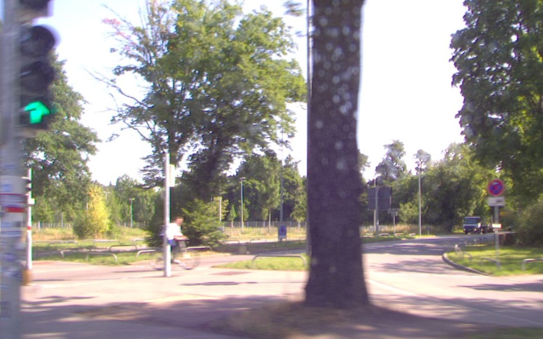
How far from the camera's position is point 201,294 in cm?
1069

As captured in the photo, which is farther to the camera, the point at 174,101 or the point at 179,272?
the point at 174,101

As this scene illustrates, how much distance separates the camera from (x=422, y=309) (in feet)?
29.6

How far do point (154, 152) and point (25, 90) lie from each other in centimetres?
2410

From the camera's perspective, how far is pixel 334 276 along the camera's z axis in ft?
24.6

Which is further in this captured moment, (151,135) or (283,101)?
(151,135)

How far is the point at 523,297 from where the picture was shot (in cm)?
1152

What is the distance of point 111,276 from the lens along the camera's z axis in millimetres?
15458

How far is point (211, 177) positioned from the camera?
28.0m

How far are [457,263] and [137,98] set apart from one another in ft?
61.8

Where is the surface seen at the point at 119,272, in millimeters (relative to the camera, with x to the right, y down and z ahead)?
(-4862, 3196, 17088)

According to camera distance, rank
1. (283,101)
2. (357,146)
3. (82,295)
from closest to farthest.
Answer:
(357,146) < (82,295) < (283,101)

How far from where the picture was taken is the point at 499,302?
10498 millimetres

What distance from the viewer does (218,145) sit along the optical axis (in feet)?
88.4

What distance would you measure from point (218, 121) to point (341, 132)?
20364 mm

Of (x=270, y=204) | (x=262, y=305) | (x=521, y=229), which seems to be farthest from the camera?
(x=270, y=204)

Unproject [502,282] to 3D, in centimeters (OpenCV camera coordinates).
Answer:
(682, 320, 1510)

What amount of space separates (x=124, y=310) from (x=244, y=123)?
17.6 m

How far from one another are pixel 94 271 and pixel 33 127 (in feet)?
46.8

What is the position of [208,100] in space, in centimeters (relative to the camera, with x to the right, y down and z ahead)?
(-300, -313, 2580)

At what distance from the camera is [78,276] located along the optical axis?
1574 centimetres

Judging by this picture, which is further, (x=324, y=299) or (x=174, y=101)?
(x=174, y=101)

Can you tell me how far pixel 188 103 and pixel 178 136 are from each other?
4.38 m
